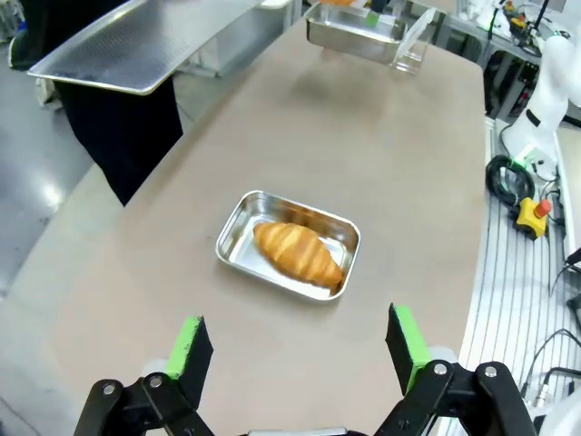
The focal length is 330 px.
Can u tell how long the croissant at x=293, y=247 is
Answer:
0.136 meters
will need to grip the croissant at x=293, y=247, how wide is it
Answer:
0.073 meters
